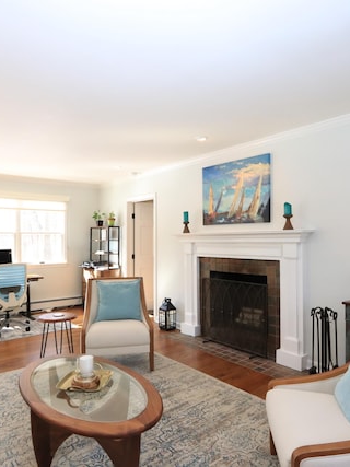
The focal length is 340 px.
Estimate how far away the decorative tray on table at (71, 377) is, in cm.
208.4
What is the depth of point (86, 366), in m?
2.100
